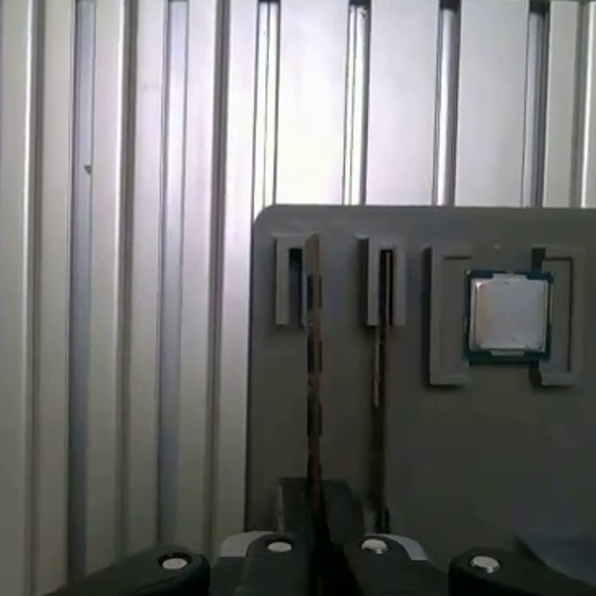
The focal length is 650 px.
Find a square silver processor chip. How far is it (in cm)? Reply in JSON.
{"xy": [510, 326], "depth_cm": 26.3}
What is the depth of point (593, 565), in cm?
25.7
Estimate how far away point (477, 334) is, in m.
0.263
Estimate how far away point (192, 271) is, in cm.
27.8
